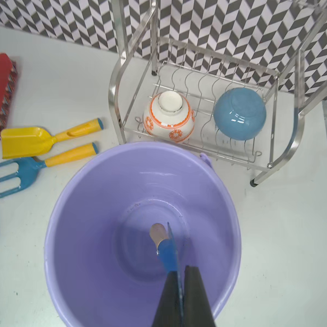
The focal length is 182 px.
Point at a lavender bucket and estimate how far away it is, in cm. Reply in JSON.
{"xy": [96, 213], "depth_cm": 26.3}
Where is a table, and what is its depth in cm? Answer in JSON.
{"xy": [275, 227], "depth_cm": 40.2}
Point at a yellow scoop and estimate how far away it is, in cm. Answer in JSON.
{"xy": [26, 142], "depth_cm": 39.3}
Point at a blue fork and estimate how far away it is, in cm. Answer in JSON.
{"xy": [20, 173], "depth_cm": 37.7}
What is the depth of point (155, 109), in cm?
35.1
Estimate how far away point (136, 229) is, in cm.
35.9
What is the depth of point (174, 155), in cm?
24.0
